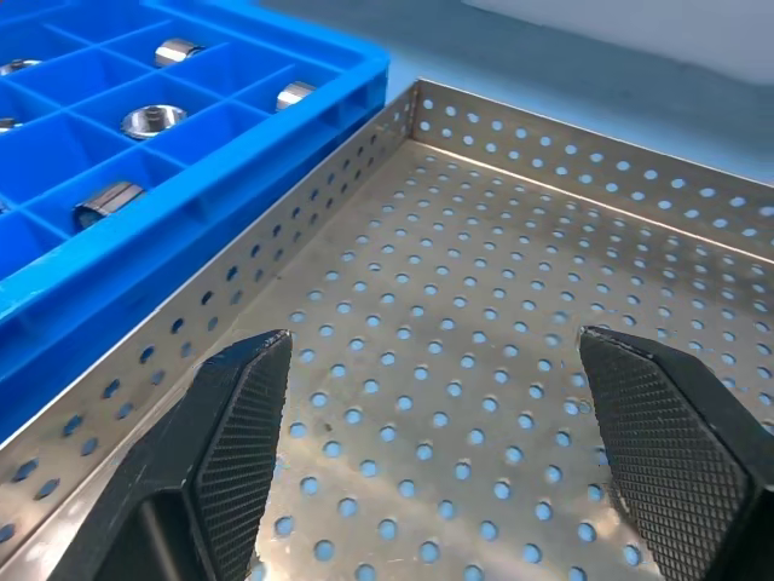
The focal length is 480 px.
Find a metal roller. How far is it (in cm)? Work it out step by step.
Location: (122, 193)
Endpoints: (74, 221), (135, 185)
Size in the image = √((135 − 74)² + (221 − 185)²) = 71 px
Actual size ≈ 3.1 cm
Distance from the camera = focal length × actual size ÷ size in the image = 480 × 3.1 ÷ 71 = 21.0 cm
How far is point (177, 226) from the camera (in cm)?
19.7
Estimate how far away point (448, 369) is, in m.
0.211
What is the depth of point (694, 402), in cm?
6.8
